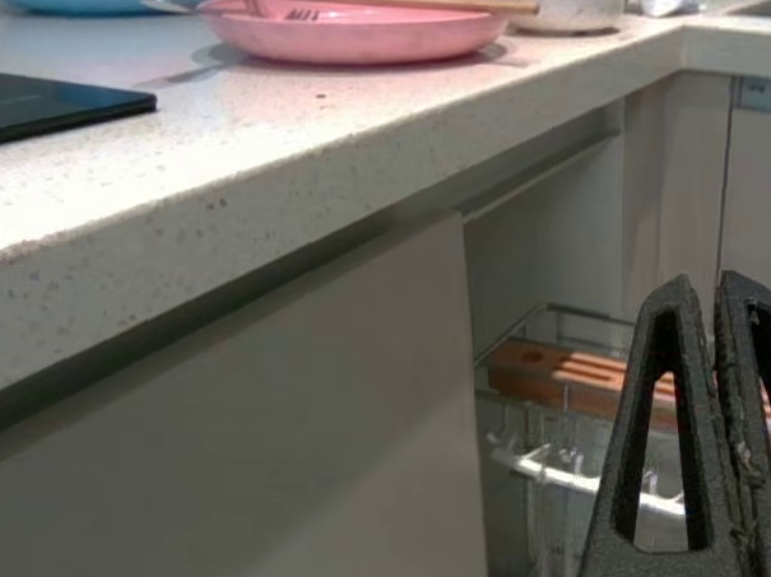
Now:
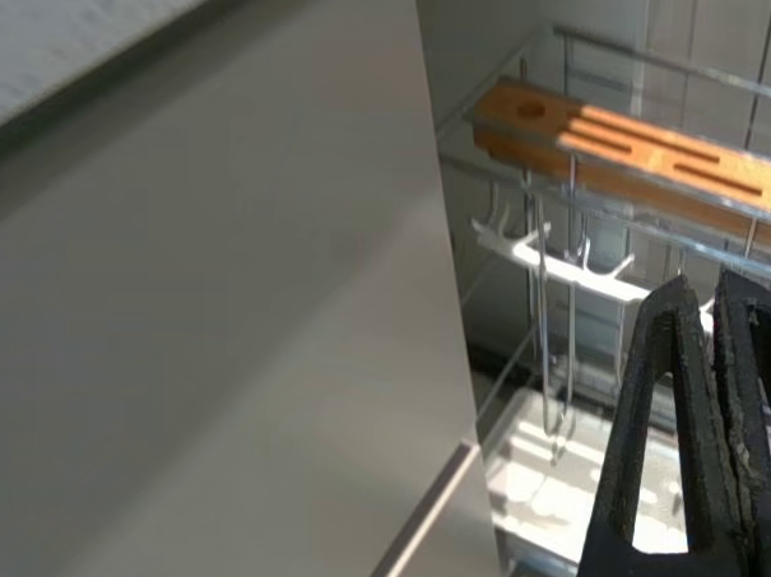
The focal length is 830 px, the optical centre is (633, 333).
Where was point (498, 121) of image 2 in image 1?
[508, 364]
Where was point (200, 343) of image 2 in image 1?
[314, 448]
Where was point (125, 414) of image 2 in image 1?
[266, 483]
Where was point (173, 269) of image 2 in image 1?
[310, 388]
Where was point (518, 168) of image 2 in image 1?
[521, 400]
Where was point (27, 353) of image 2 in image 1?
[230, 415]
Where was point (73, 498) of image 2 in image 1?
[227, 536]
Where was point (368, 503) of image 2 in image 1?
out of view
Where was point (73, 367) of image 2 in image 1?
[248, 435]
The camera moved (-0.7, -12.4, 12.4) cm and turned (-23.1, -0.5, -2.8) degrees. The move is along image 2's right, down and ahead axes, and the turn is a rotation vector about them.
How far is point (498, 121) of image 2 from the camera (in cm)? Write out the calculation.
Same point in image 1: (508, 364)
Lens distortion: small
With the camera's turn undone = (508, 364) rotated by (23.1, 0.5, 2.8) degrees = (514, 9)
Parallax in y = 9 - 121 = -112 px
Pixels from centre = 9 - 333 = -324 px
Depth = (focal length · move down - pixels from centre · move ahead) / parallax = (830 · (-12.4) - (-324) · 12.4) / (-112) = (-10292 - (-4017.6)) / (-112) = -6274.4 / (-112) = 56.0 cm
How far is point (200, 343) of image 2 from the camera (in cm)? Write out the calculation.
Same point in image 1: (314, 448)
Lens distortion: small
With the camera's turn undone = (314, 448) rotated by (23.1, 0.5, 2.8) degrees = (316, 91)
Parallax in y = 91 - 343 = -252 px
Pixels from centre = 91 - 333 = -242 px
Depth = (focal length · move down - pixels from centre · move ahead) / parallax = (830 · (-12.4) - (-242) · 12.4) / (-252) = (-10292 - (-3000.8)) / (-252) = -7291.2 / (-252) = 28.9 cm
